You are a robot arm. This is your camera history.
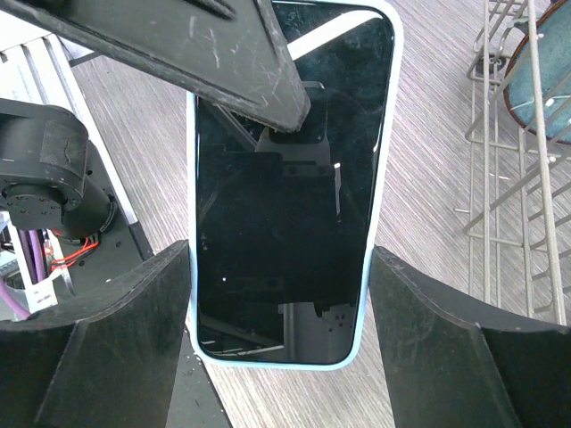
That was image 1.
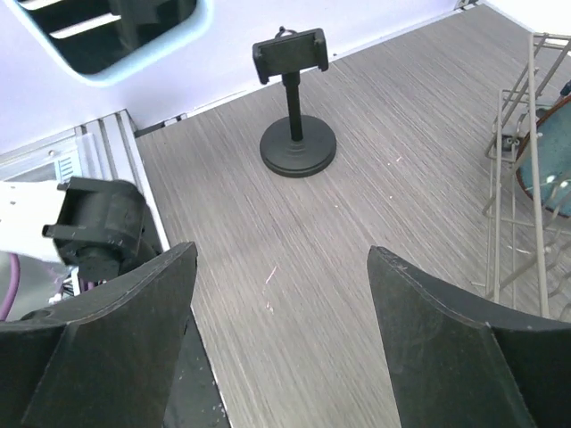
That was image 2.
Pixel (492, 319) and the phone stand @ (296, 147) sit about 43.9 cm from each other.
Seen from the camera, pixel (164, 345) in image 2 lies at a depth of 11.4 cm.
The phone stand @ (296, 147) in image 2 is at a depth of 49.5 cm.
